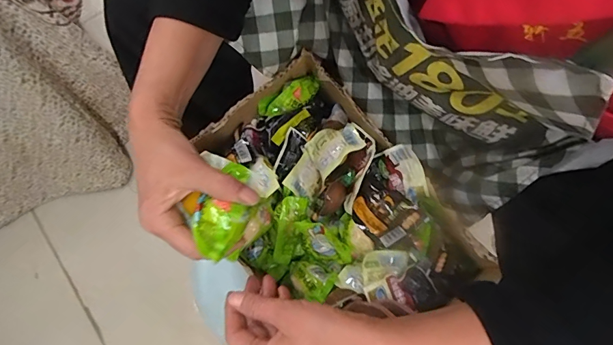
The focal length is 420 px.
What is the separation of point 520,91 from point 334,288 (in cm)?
29.0

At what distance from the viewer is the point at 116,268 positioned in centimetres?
83.5

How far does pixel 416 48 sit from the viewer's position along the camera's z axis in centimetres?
37.6

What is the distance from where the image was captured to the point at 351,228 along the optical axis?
47.2 centimetres

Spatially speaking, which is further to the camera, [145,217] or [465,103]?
[465,103]

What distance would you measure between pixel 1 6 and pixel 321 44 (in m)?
0.410

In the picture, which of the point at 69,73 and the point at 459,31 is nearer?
the point at 459,31

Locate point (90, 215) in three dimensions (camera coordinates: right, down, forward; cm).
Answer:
(-44.4, 8.9, 85.4)

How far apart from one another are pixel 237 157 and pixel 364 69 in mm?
180

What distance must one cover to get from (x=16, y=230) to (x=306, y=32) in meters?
0.737

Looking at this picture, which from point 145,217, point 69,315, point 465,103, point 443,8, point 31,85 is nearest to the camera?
point 443,8

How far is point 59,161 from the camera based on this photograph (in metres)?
0.744

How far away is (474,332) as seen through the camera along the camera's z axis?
10.97 inches

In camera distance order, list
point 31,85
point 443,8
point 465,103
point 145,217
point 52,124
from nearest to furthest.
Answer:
1. point 443,8
2. point 145,217
3. point 465,103
4. point 31,85
5. point 52,124

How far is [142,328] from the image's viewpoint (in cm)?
80.0

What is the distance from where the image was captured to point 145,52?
1.131ft

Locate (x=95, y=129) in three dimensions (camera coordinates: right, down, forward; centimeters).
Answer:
(-36.9, -7.6, 72.5)

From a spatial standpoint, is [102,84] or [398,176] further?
[102,84]

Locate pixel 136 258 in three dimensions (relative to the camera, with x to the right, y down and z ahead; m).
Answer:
(-0.347, 0.175, 0.847)

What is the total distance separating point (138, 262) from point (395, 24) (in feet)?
2.316

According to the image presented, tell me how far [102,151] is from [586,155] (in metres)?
0.728

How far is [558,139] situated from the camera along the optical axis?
37.9cm

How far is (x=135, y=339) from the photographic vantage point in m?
0.790
